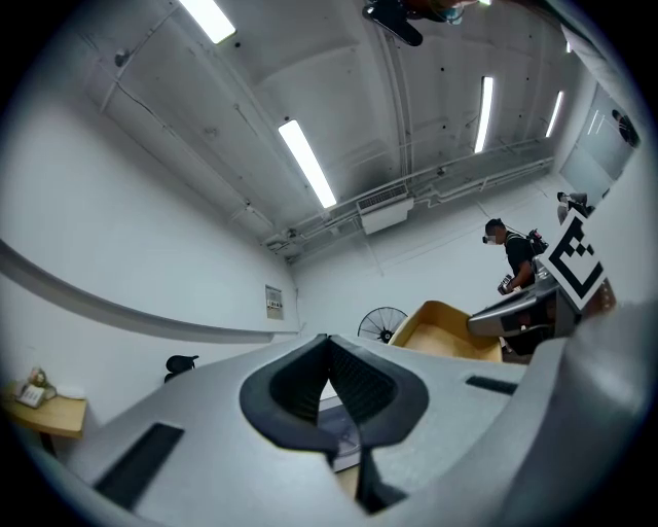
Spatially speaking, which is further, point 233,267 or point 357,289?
point 357,289

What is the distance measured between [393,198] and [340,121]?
1424 millimetres

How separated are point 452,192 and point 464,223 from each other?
0.721m

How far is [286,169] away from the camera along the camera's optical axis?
196.6cm

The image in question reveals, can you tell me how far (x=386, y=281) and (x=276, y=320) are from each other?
207.2cm

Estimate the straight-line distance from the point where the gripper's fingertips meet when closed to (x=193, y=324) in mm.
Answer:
1827

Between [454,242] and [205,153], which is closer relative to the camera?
[205,153]

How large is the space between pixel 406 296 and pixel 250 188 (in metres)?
3.139

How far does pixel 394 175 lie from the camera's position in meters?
2.567

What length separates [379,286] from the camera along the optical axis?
2.761 meters

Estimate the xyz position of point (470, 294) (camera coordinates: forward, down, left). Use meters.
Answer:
(2.087, 0.597, -2.468)

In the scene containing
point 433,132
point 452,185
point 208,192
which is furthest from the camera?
point 452,185

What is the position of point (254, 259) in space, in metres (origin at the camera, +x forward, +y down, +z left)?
(2.458, -0.010, 1.235)

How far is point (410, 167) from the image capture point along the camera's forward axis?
7.937ft

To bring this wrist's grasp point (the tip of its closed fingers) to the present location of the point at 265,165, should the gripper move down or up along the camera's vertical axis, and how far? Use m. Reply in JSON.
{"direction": "up", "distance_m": 1.391}

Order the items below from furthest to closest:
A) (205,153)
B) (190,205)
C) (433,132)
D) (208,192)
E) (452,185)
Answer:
(452,185), (433,132), (208,192), (190,205), (205,153)

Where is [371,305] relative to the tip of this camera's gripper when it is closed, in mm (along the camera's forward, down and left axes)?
(2584, 761, -788)

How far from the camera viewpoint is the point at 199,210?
1.645 meters

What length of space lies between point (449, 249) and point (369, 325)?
6.782 feet

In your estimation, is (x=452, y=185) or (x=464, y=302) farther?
(x=452, y=185)

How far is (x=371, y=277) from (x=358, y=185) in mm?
1732

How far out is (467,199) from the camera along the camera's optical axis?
2631mm

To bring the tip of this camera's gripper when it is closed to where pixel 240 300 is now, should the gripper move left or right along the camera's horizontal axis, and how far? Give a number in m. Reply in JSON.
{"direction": "left", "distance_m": 1.190}

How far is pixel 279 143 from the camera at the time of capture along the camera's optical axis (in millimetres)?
1643

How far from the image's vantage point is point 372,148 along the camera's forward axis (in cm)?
208.9

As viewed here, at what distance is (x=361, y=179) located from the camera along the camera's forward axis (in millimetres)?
2535

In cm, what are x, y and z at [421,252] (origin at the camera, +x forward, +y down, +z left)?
(268.6, -14.9, -177.4)
